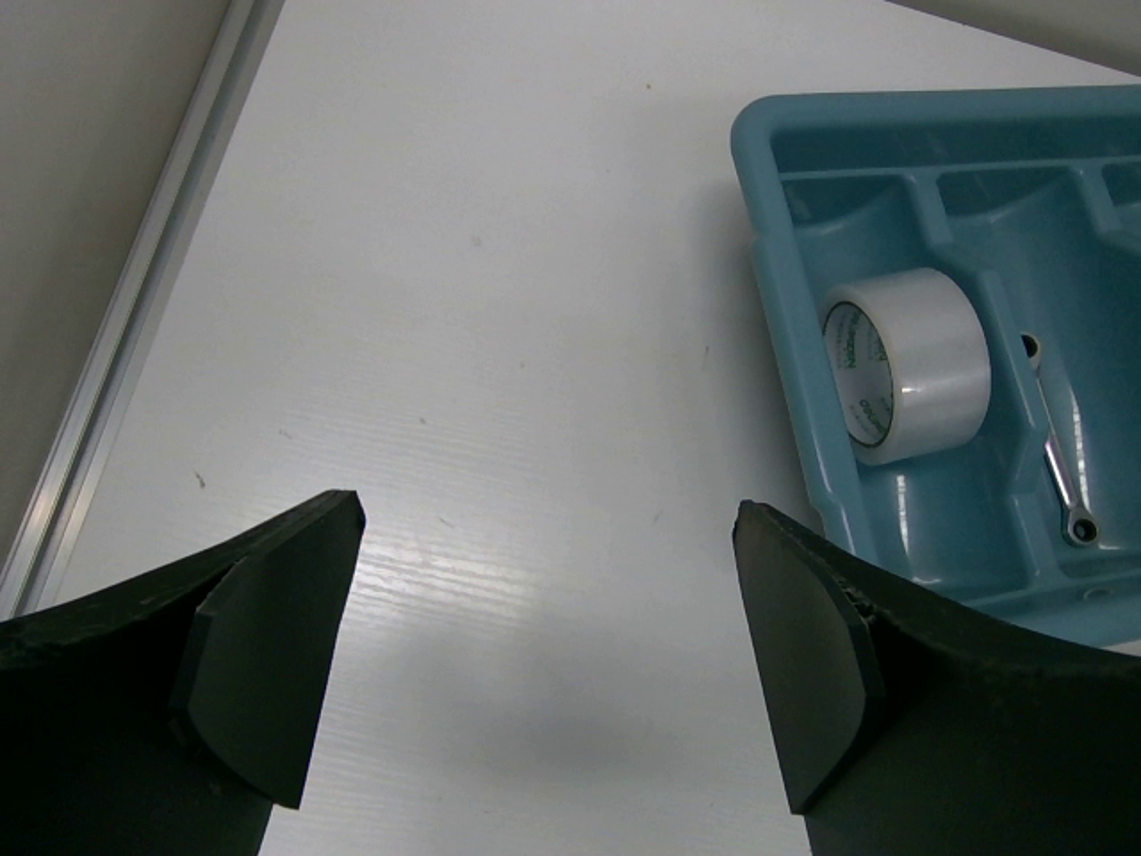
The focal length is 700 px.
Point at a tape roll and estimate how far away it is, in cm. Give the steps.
Location: (904, 343)
Endpoints: (889, 276), (932, 451)
Span in pixels = √((932 - 889)² + (451 - 276)²) = 180 px
Real span ≈ 9.2 cm
Distance = focal length · real span / span in pixels = 700 · 9.2 / 180 = 35.8 cm
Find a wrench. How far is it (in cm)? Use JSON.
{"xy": [1079, 526], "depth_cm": 42.2}
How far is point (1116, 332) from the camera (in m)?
0.427
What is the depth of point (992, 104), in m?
0.387
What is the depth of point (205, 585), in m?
0.091
